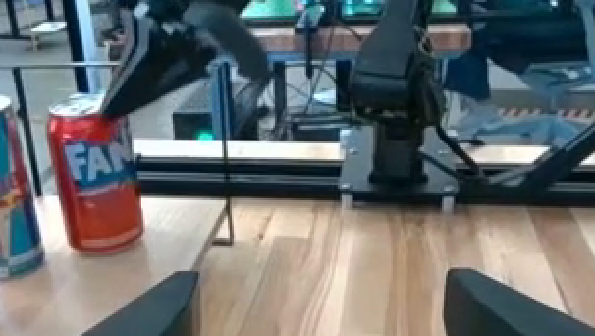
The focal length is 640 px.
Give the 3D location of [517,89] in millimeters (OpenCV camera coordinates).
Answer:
(761, -271, 2248)

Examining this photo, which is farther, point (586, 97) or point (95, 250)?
point (586, 97)

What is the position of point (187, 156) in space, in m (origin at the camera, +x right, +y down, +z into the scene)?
(-0.140, -0.015, 0.805)

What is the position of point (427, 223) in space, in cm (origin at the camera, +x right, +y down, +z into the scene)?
(13.2, 5.7, 65.8)

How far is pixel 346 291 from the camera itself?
544 millimetres

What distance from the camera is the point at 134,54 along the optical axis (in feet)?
1.448

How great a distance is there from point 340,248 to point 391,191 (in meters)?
0.111

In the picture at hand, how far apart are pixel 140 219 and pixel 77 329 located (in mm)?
128

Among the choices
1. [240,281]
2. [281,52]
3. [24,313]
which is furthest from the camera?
[281,52]

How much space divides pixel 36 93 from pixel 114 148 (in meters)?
3.724

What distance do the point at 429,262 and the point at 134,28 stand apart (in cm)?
32.9

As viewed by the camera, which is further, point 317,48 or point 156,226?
point 317,48

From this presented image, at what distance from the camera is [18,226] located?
48.6cm

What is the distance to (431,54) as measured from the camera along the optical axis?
2.166 ft

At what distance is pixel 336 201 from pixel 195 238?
0.215 meters

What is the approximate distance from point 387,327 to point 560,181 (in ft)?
1.042

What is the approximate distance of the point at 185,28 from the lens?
435mm

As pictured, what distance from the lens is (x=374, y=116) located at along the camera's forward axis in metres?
0.683

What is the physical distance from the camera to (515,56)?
6.731 ft

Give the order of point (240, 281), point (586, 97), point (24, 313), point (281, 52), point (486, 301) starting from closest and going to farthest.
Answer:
point (486, 301), point (24, 313), point (240, 281), point (281, 52), point (586, 97)

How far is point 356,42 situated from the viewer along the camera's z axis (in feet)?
5.617

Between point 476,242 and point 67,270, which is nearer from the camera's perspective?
point 67,270

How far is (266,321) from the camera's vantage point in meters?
0.507
